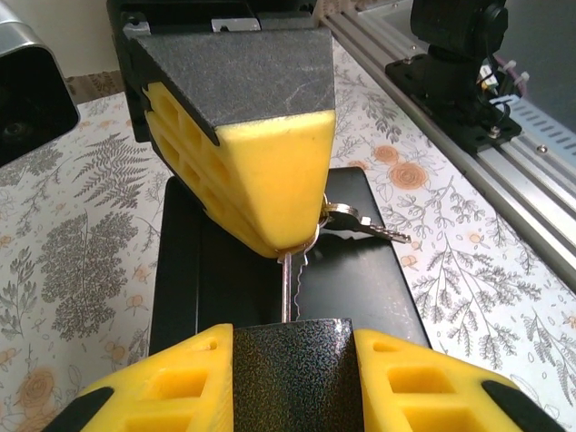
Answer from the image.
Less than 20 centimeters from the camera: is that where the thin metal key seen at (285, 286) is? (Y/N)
Y
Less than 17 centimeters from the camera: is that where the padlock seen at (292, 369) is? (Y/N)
Y
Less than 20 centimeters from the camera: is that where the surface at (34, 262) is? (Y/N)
N
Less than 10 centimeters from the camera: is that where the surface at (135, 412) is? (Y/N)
Y
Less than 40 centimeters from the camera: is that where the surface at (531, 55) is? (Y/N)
N
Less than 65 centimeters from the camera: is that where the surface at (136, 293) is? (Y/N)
Y
